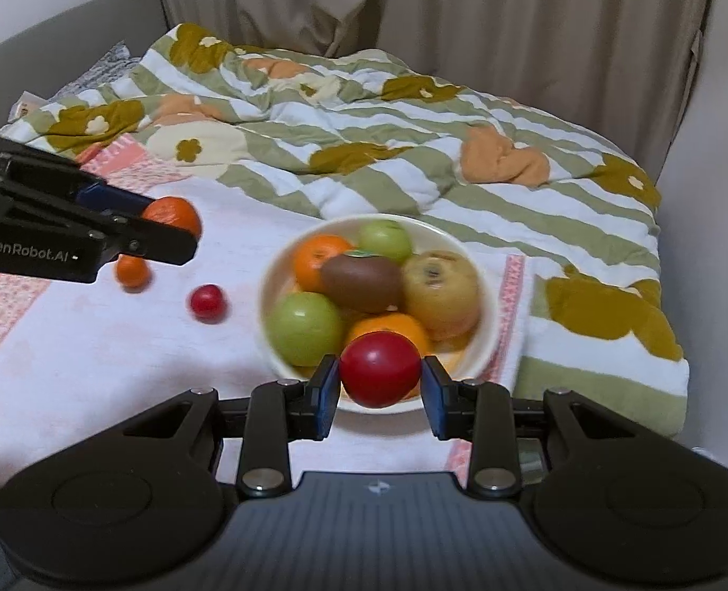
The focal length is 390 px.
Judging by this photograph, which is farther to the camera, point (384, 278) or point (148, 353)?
point (148, 353)

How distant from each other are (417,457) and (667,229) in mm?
1073

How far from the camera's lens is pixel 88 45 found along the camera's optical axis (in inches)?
40.08

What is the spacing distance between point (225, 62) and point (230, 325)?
102.1 cm

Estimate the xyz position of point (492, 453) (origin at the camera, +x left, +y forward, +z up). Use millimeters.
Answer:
(-23, 66, -29)

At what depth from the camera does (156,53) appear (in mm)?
992

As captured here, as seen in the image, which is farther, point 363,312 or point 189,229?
point 363,312

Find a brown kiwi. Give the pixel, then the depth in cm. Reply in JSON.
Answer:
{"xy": [362, 277], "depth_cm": 26.9}

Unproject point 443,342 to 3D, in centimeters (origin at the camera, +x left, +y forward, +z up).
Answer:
(-6.4, 31.6, -3.8)

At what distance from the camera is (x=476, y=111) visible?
3.188 feet

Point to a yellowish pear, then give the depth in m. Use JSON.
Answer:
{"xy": [441, 287], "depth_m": 0.283}

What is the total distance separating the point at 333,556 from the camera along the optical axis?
43 millimetres

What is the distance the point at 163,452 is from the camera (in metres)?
0.061

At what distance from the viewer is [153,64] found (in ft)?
3.266

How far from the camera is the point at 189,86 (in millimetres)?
977

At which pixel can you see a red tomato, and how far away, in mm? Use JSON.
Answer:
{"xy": [380, 375], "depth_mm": 134}

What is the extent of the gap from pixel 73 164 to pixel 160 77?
3.791ft

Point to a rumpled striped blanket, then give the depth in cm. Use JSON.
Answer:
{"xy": [372, 121], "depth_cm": 92.1}

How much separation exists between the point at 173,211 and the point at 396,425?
20.6 centimetres

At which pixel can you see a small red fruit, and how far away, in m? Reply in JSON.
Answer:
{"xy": [208, 303], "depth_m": 0.322}

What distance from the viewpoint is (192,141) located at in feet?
2.667

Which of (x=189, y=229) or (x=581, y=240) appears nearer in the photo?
(x=189, y=229)
